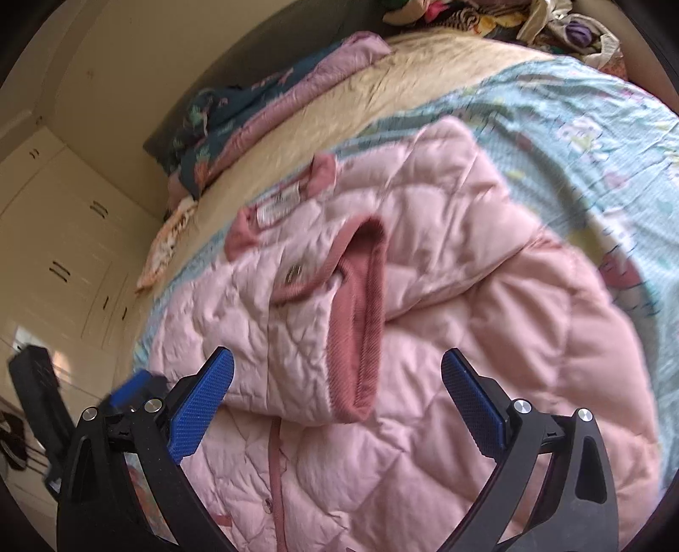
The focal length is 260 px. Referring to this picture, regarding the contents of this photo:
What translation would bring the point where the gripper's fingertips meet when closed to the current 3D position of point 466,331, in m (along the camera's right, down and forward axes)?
(0.080, -0.003, 0.020)

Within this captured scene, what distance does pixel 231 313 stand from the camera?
9.40 inches

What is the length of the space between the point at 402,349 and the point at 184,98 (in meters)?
2.259

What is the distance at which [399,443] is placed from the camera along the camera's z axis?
134mm

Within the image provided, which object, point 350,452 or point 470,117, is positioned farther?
point 470,117

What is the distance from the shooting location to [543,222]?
0.171 metres

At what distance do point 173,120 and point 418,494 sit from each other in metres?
2.337

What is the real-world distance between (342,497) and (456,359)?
12.5cm

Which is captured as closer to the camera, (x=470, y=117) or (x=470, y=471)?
(x=470, y=471)

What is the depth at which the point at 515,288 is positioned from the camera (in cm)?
13.6

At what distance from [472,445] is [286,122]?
1.145 meters

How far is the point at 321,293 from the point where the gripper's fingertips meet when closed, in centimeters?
4.3

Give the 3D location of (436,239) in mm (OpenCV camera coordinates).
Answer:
(69, -28, 173)

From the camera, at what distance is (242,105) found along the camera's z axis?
106.4 centimetres

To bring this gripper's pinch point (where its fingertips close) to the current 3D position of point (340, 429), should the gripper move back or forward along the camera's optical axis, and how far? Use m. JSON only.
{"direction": "forward", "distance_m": 0.030}

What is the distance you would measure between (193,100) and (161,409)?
5.380 ft

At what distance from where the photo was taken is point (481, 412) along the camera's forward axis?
0.068 metres

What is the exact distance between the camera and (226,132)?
40.27 inches

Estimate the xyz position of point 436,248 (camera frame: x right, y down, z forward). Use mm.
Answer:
(68, -21, 172)

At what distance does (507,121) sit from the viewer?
0.805 feet

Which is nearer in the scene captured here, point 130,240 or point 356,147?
point 356,147

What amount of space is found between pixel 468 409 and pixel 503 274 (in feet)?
0.348

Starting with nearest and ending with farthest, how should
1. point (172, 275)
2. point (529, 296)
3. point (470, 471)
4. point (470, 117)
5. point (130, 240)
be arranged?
point (470, 471) → point (529, 296) → point (470, 117) → point (172, 275) → point (130, 240)

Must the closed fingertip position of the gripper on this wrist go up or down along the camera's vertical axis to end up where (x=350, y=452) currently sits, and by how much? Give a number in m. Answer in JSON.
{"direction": "down", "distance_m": 0.078}

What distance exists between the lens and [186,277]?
617 mm

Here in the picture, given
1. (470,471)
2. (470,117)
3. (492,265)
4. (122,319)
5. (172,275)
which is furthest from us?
(122,319)

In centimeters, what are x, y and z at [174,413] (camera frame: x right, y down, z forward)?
(-5.3, 4.4, 6.4)
